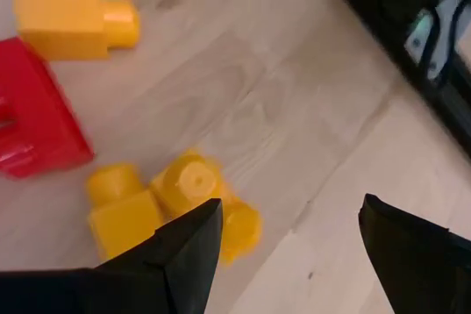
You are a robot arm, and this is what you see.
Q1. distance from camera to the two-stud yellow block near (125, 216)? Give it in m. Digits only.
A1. 0.146

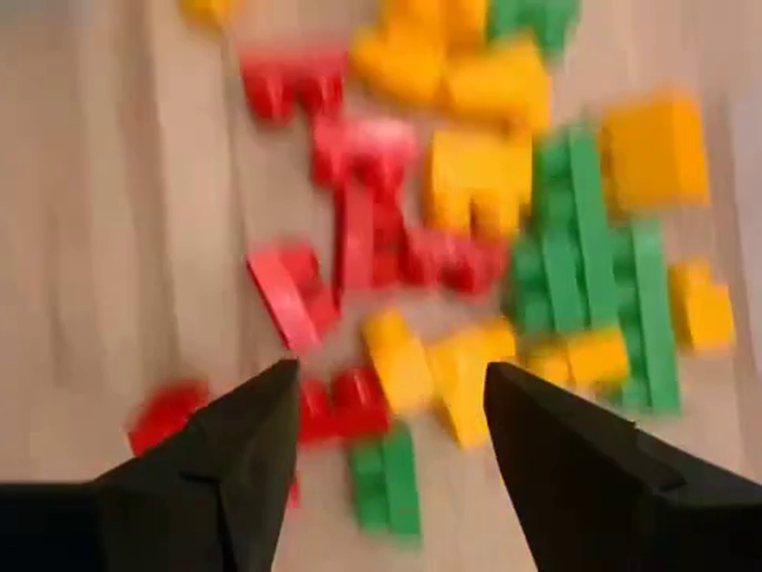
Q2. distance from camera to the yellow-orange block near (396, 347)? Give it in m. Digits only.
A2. 0.307

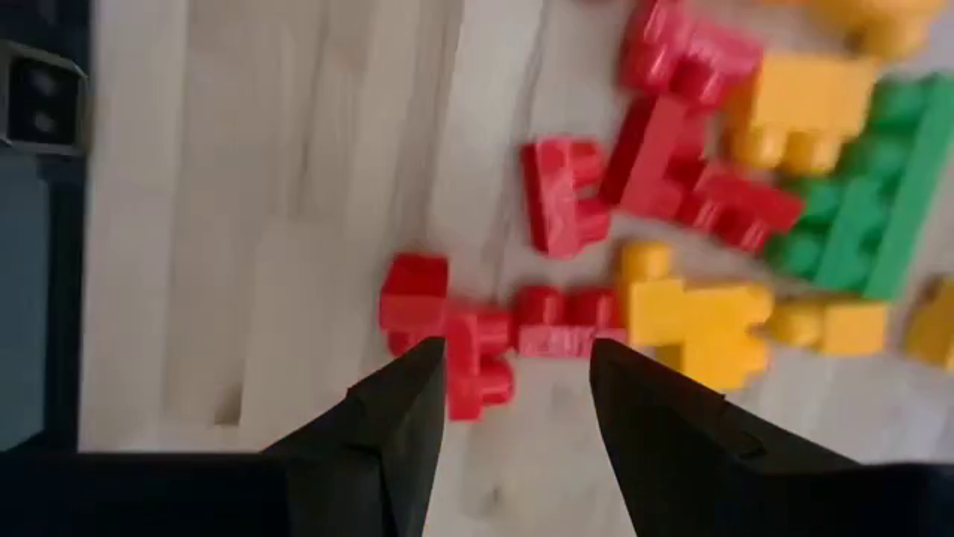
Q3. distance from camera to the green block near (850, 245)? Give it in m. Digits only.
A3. 0.280

